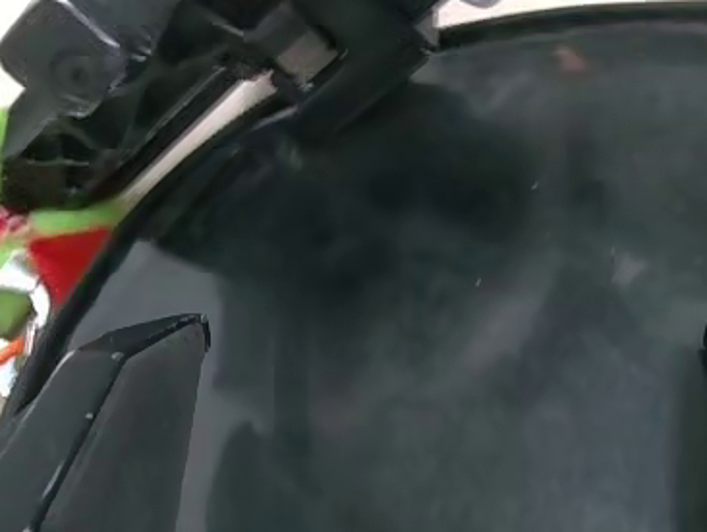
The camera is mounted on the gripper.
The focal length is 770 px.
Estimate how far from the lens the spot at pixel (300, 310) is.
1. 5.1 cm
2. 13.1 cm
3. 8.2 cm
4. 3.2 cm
2
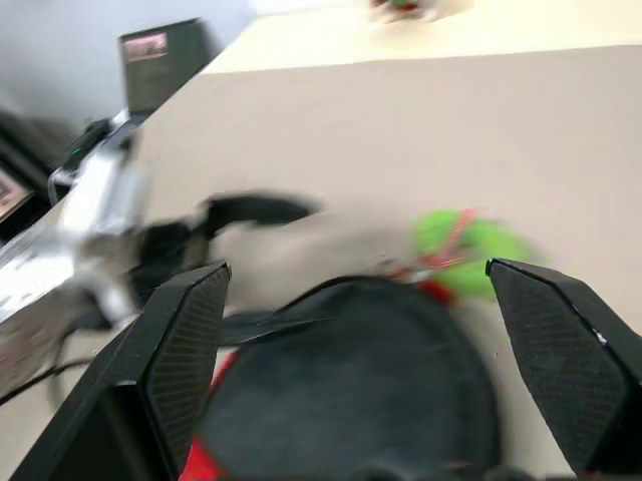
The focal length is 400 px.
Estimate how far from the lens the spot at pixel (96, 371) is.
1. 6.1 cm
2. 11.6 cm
1
